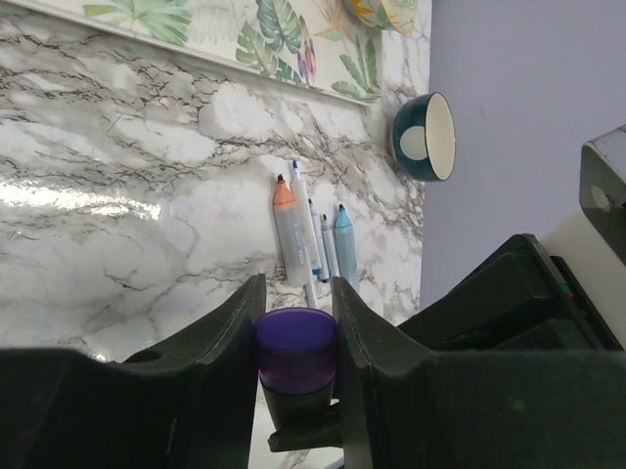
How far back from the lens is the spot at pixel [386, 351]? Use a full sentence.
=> In this image, the depth of the spot at pixel [386, 351] is roughly 7.9 cm.
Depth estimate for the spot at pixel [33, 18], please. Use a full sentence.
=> The camera's distance to the spot at pixel [33, 18] comes out to 19.9 cm.
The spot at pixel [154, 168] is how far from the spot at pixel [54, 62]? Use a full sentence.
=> The segment joining the spot at pixel [54, 62] and the spot at pixel [154, 168] has a length of 7.7 cm.
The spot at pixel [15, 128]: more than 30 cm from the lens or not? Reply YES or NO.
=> NO
